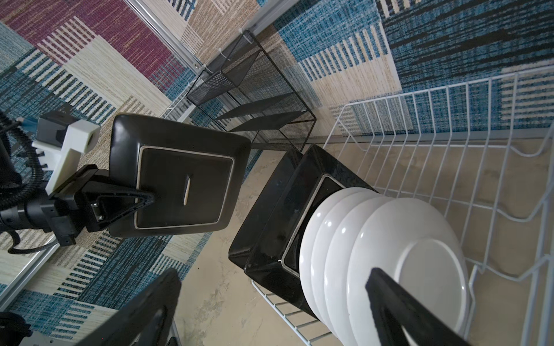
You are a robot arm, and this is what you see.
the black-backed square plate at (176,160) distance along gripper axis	21 cm
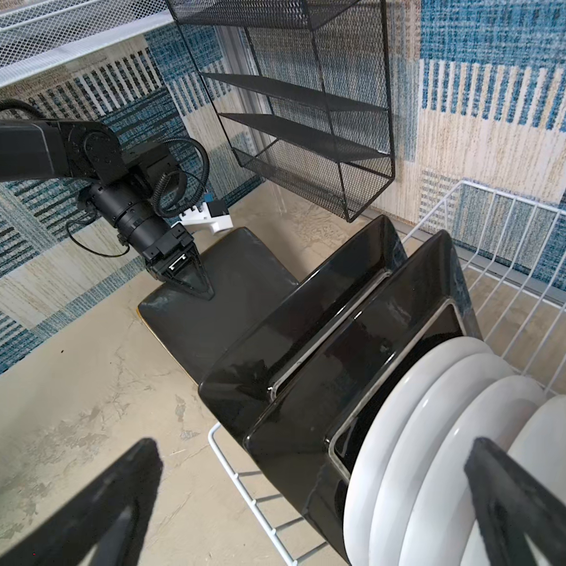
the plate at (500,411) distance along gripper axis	9 cm
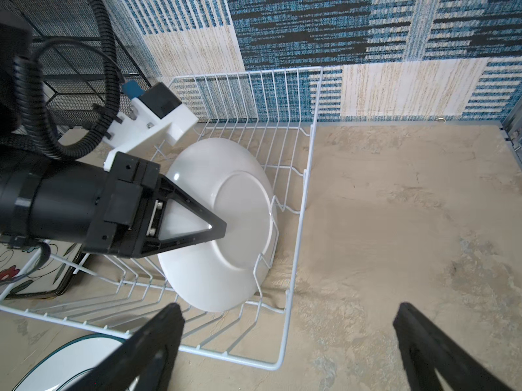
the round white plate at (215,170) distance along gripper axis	18 cm
